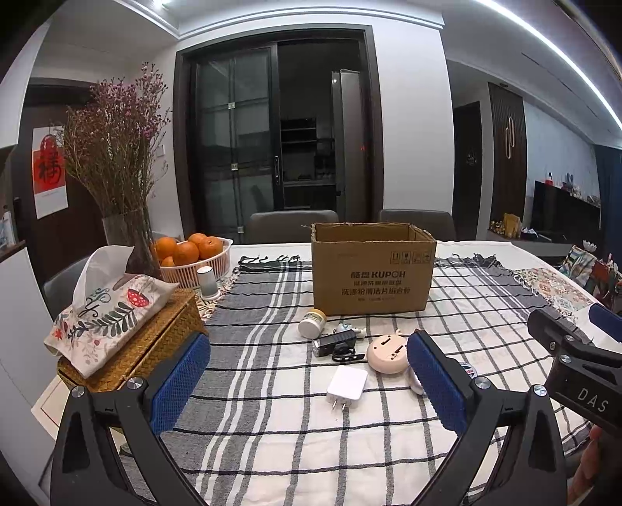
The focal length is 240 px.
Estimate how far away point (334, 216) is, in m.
0.900
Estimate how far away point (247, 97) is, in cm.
143.7
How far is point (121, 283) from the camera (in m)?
0.271
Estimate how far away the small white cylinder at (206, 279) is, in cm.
55.5
